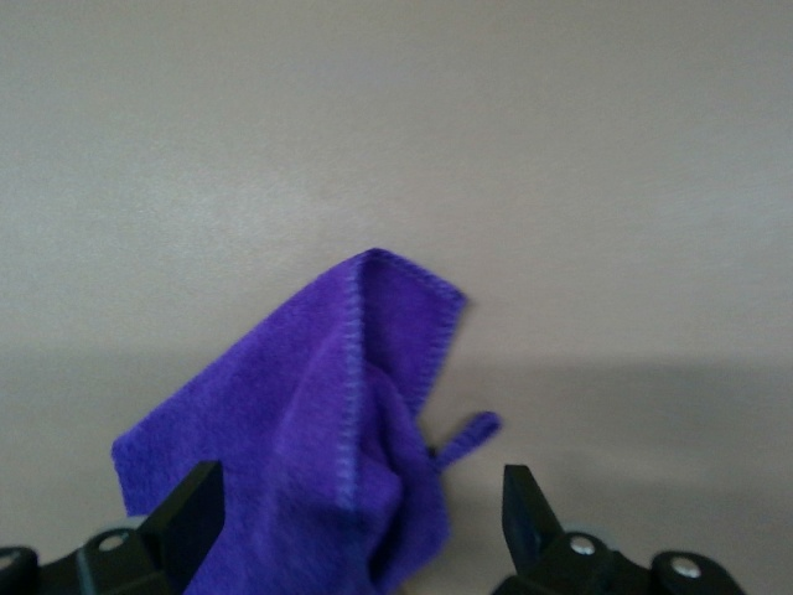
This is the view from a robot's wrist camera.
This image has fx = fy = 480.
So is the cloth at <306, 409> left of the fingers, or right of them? left
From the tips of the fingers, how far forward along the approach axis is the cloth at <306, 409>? 1.2 cm
